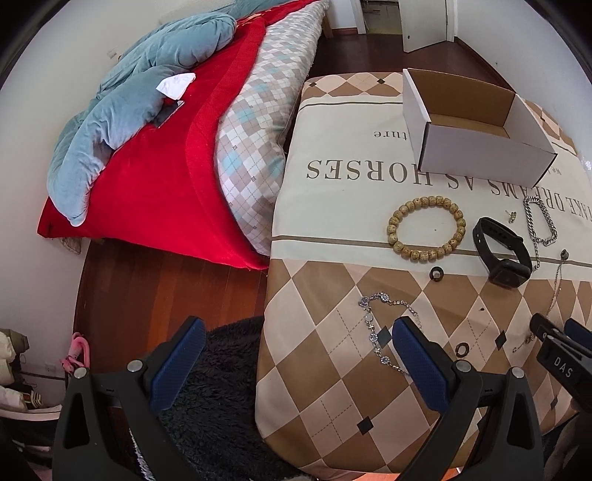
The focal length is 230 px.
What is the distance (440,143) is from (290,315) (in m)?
0.218

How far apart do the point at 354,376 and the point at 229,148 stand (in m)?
0.318

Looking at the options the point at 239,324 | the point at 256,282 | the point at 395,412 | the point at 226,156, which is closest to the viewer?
the point at 395,412

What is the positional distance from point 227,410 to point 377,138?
34.9 cm

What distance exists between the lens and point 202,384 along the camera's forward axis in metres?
0.192

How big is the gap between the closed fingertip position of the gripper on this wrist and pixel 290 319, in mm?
75

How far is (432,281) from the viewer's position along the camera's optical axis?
175 millimetres

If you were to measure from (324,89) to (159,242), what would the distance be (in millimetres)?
541

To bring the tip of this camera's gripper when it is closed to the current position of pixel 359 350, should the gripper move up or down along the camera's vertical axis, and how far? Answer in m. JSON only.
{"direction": "down", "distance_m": 0.049}

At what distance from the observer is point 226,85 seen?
32.2 cm

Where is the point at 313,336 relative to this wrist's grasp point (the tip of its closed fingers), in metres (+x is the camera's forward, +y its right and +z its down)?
(0.059, 0.014, 0.040)

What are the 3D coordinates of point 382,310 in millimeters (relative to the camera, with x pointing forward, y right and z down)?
(181, 72, 51)

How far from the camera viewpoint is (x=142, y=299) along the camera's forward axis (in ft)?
2.785

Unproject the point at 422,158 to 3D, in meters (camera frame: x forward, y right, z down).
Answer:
(0.196, 0.129, -0.096)

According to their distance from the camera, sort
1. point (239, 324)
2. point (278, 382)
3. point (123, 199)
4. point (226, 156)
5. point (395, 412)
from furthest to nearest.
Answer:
point (123, 199) > point (239, 324) > point (226, 156) > point (278, 382) > point (395, 412)

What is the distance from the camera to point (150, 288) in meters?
0.853

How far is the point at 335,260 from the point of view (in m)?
0.208

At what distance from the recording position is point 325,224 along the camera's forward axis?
0.734 feet

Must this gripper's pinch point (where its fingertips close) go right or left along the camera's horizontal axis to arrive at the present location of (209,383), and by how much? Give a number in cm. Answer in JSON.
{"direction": "left", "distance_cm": 9.3}

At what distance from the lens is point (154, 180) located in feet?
1.079

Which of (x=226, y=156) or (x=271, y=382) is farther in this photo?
(x=226, y=156)

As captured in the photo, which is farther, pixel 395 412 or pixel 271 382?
pixel 271 382

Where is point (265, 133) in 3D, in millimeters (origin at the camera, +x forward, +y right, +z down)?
(311, -50, -180)

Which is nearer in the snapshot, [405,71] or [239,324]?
[405,71]

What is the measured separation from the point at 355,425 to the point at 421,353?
0.133 metres

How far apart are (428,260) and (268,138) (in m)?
0.275

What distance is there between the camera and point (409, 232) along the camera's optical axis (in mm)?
197
